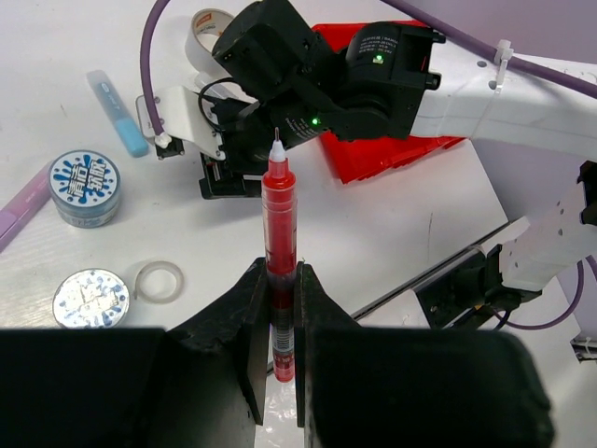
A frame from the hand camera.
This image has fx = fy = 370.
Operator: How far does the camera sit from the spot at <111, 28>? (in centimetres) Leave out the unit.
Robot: 48.5
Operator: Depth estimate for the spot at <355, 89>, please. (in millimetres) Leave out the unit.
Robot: 274
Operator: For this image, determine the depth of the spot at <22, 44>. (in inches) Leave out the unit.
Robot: 16.9
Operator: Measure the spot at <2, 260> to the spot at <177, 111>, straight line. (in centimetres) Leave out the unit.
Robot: 24.4
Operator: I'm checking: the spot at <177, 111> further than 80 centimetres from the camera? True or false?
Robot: false
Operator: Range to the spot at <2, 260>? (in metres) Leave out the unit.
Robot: 0.368
